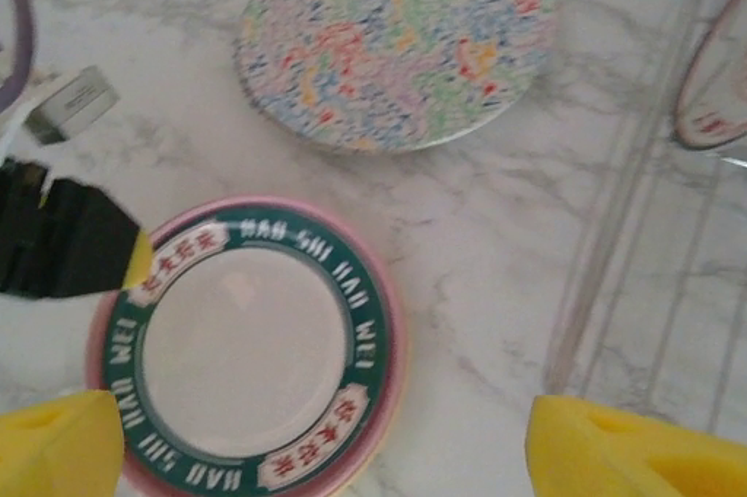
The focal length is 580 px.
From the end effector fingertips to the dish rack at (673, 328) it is 321mm.
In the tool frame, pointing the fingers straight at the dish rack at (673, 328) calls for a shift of 205mm to the right and 136mm down.
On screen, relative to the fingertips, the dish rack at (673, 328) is higher.
